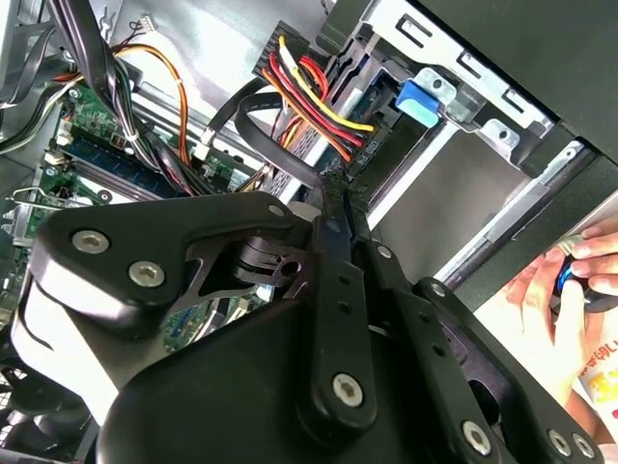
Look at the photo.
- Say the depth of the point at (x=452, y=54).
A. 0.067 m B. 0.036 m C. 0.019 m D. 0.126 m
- D
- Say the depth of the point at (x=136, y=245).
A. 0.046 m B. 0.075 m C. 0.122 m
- B
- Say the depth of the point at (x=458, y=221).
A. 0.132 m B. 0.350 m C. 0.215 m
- C
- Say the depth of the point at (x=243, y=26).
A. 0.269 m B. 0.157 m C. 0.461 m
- A
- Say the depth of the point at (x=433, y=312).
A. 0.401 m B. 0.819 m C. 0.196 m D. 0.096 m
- D
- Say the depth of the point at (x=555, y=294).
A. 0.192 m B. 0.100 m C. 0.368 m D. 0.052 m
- C
